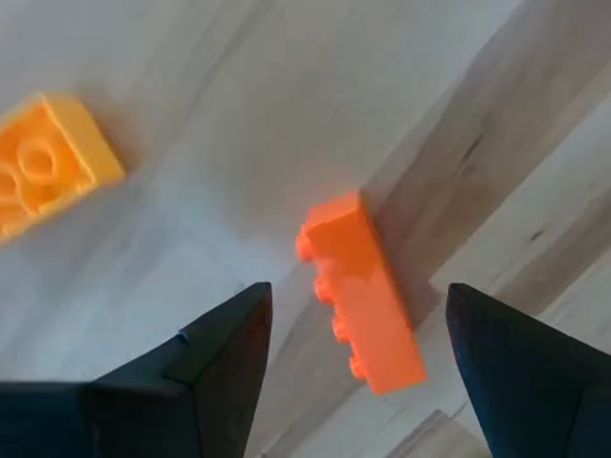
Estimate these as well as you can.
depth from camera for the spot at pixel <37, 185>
I'd estimate 14.4 cm.
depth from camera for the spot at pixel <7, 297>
I'd estimate 18.0 cm.
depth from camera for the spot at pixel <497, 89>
I'd estimate 14.0 cm.
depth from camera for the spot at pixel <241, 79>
I'd estimate 14.8 cm.
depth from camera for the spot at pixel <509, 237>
I'd estimate 15.2 cm.
